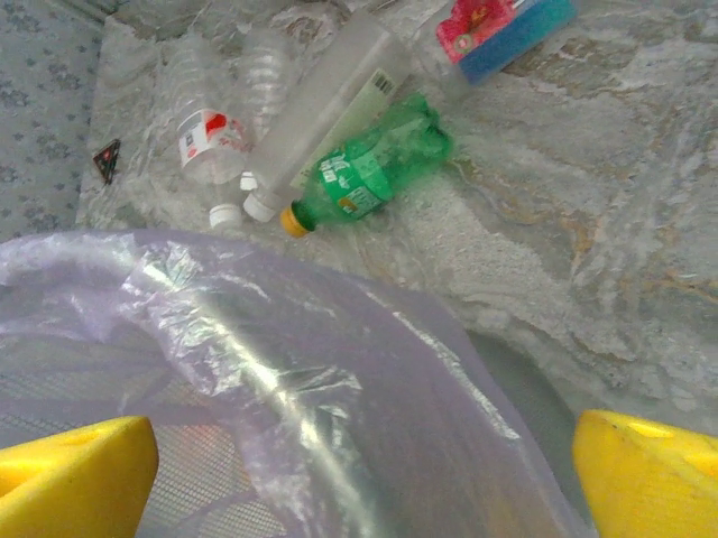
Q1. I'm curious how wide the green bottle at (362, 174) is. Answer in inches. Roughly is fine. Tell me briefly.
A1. That'd be about 2 in.

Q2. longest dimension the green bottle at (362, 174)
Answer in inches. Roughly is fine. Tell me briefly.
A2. Looks like 6 in.

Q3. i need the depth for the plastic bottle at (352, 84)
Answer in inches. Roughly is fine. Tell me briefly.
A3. 14 in, roughly.

